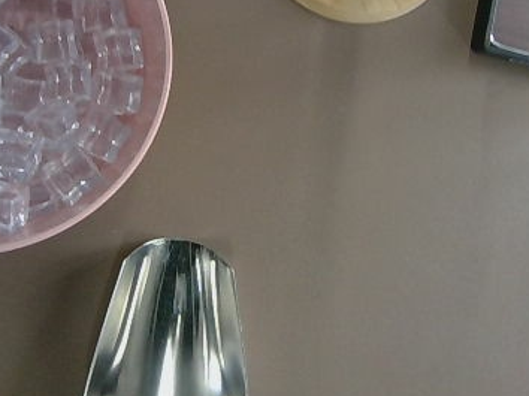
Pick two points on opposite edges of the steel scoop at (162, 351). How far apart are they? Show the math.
Actual size ≈ 9.0 cm
Edge pixels: (96, 351), (242, 351)
Size in the image = 242 - 96 = 146 px
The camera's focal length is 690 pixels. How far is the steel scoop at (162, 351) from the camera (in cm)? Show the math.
Depth = focal length · actual size / size in the image = 690 · 9.0 / 146 = 42.5 cm
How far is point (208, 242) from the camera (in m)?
0.455
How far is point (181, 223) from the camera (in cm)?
45.3
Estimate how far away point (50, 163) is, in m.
0.379
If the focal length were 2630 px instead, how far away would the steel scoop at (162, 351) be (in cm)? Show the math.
Depth = focal length · actual size / size in the image = 2630 · 9.0 / 146 = 162.1 cm
